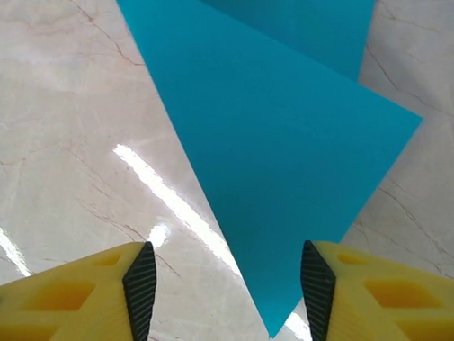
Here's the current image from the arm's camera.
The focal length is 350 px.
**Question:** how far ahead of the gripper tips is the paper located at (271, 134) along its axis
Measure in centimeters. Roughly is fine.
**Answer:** Around 4 cm

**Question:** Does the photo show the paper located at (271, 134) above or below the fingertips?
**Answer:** Above

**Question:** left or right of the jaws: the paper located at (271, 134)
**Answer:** Right

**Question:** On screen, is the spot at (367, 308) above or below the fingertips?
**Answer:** Below

